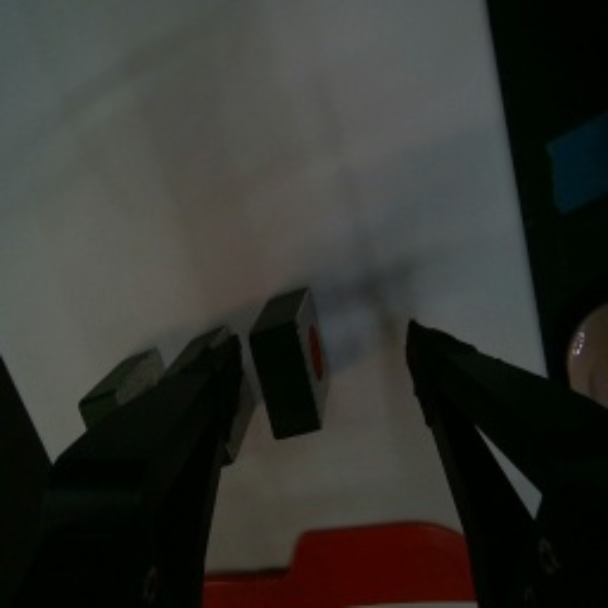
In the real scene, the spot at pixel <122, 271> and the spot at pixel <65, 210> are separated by 4 centimeters, point to point.
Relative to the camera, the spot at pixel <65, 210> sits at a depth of 18 centimeters.
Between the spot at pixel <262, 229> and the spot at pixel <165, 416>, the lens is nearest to the spot at pixel <165, 416>.
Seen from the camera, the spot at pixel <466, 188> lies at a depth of 16 centimeters.
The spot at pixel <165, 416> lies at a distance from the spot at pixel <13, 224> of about 16 centimeters.
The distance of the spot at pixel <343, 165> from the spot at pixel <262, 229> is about 4 centimeters.
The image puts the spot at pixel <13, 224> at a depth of 19 centimeters.
